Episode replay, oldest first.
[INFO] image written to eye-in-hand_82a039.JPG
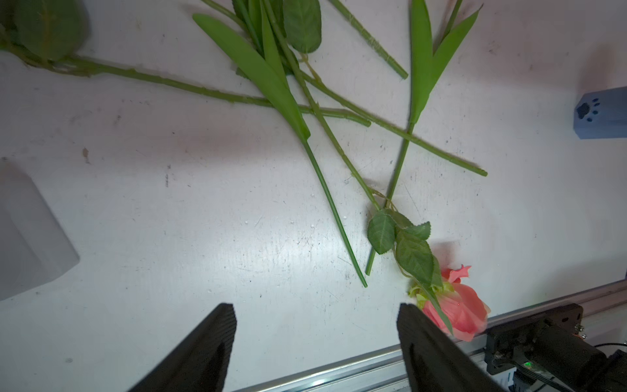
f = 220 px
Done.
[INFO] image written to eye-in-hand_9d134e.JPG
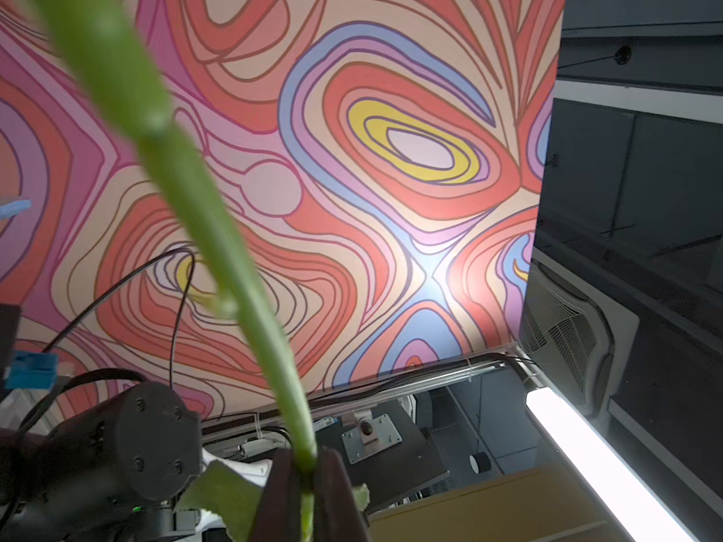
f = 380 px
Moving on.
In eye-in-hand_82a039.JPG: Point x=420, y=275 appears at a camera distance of 217 mm.
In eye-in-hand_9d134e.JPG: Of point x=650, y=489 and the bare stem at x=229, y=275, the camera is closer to the bare stem at x=229, y=275.
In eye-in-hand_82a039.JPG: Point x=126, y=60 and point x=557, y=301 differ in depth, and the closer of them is point x=126, y=60.
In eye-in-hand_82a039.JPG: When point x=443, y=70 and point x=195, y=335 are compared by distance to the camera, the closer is point x=195, y=335.
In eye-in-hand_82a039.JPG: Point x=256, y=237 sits 211 mm from the camera.
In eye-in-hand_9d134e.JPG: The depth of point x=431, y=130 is 586 mm.
